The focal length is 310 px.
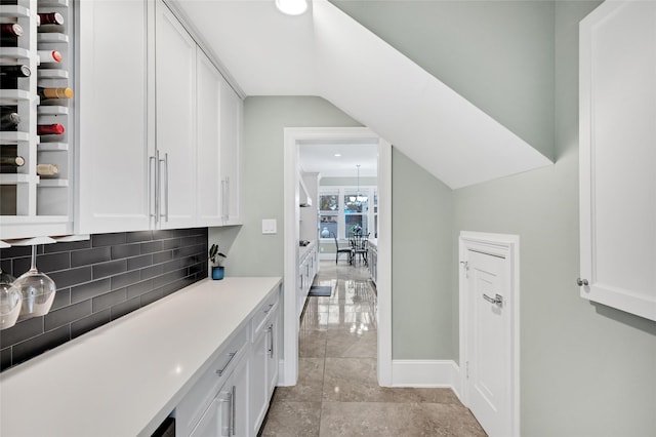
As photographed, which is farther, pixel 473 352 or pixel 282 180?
pixel 282 180

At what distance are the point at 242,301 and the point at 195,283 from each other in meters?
0.68

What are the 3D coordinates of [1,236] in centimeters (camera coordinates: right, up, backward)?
(-75, -4, -72)

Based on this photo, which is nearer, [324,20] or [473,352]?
[324,20]

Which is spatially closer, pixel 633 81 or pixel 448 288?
pixel 633 81

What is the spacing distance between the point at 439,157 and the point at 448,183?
417mm

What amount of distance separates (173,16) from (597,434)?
2428 millimetres

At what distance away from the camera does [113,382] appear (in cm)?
93

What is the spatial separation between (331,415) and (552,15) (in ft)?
8.26

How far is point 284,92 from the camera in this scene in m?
2.50

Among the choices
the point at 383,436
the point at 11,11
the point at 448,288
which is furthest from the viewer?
the point at 448,288

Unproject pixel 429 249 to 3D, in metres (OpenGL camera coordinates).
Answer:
(0.81, -0.25, -2.50)

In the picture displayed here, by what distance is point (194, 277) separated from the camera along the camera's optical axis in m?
2.30

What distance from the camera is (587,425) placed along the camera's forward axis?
1139 millimetres

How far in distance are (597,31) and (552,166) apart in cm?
50

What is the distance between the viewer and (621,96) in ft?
3.08

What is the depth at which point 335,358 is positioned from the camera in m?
2.98

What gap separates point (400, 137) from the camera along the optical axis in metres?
2.19

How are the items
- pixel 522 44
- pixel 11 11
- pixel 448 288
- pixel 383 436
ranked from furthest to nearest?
1. pixel 448 288
2. pixel 383 436
3. pixel 522 44
4. pixel 11 11

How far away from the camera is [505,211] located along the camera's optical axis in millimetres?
1700

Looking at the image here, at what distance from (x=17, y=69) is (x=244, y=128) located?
5.93 feet

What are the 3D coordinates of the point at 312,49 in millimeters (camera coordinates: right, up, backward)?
(-95, 1012, -1887)

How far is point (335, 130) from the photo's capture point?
252 centimetres
